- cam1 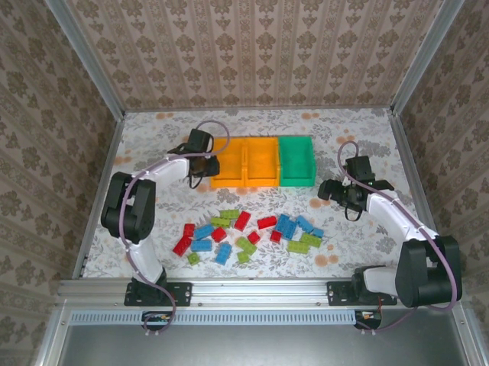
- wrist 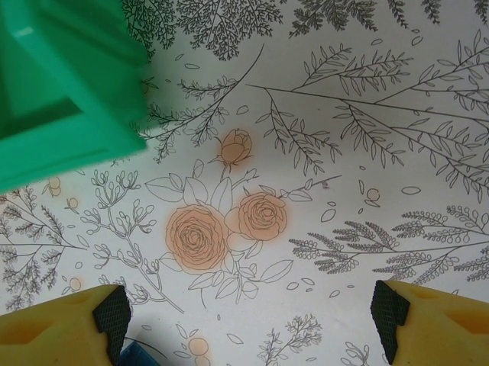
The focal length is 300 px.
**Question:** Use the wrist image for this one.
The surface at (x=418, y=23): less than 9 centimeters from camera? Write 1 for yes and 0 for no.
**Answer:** 0

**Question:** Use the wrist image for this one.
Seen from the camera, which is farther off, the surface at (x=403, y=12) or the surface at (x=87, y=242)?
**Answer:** The surface at (x=87, y=242).

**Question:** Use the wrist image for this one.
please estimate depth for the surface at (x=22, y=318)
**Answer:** 7.0 centimeters.

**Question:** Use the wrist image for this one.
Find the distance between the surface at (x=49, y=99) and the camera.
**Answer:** 18.4 centimeters.

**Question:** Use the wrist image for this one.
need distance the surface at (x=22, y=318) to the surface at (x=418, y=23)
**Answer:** 17.9 centimeters.

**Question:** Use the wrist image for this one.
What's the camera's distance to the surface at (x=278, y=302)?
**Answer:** 16.0 centimeters.

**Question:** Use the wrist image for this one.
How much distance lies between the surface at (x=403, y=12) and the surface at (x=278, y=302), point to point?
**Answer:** 15.4 centimeters.

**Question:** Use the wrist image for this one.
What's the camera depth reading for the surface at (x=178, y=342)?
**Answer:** 17.9 centimeters.

